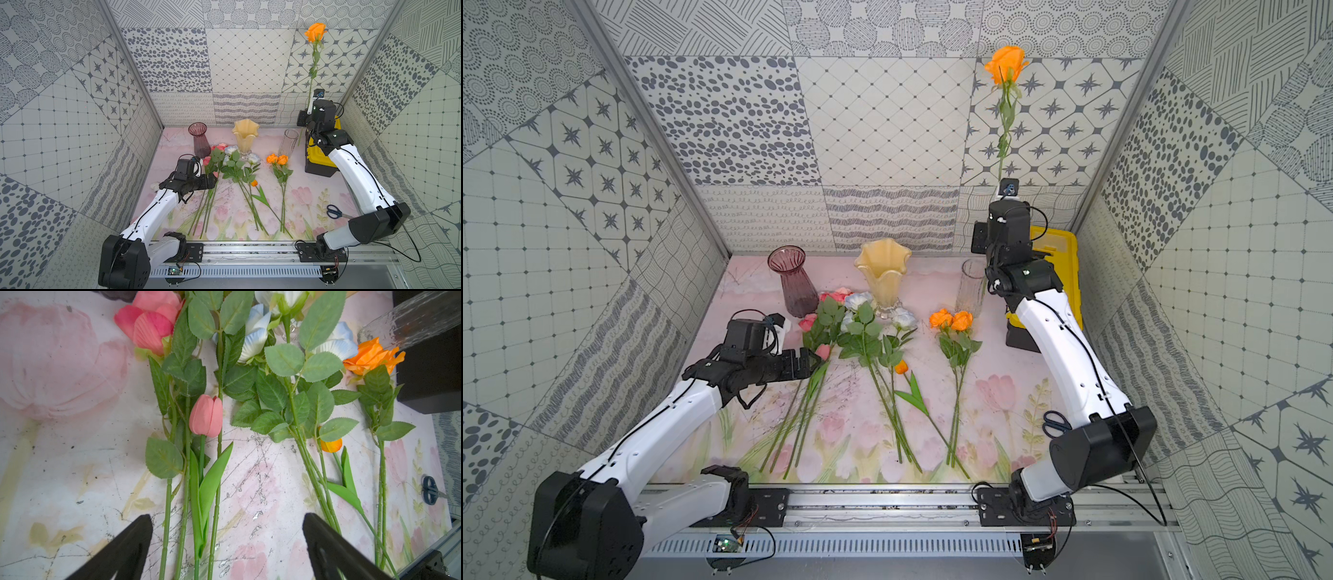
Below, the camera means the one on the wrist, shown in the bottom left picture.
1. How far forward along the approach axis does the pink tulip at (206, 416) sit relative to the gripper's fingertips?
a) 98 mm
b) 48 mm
a
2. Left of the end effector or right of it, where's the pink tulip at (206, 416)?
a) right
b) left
b
